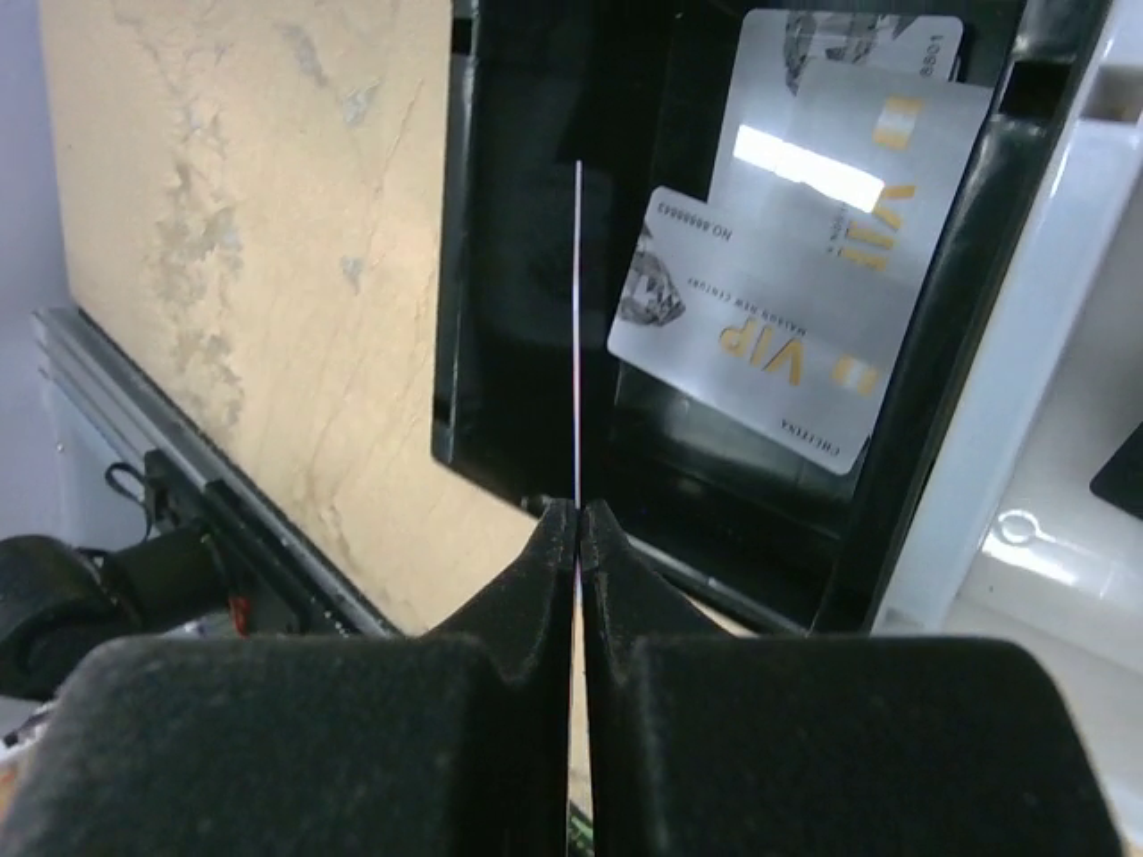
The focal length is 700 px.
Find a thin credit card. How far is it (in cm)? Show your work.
Location: (772, 331)
Endpoints: (716, 408), (798, 237)
Size in pixels = √((798 − 716)² + (408 − 237)²) = 190 px
Real size ≈ 5.3 cm
Distance = focal length × real size / size in pixels = 700 × 5.3 / 190 = 19.5 cm
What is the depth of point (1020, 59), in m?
0.095
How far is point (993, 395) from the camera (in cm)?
10.7
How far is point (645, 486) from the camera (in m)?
0.241
